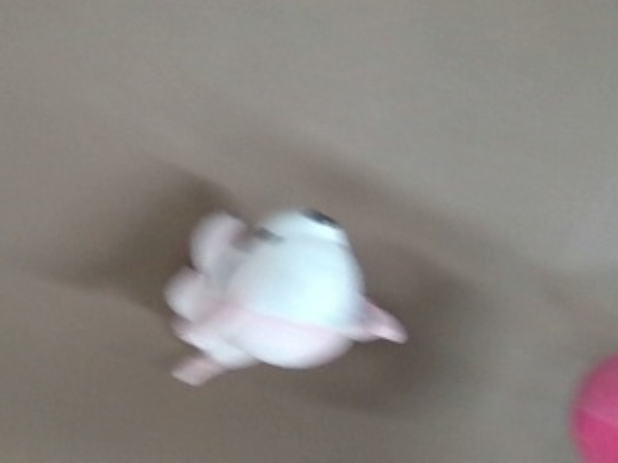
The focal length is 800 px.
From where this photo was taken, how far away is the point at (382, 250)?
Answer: 757 mm
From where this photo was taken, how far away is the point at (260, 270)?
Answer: 548 mm
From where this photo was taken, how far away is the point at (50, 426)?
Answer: 654 mm
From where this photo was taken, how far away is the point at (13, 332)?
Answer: 622 mm
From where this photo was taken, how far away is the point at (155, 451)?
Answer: 704 mm
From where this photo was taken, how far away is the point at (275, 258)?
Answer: 550 mm
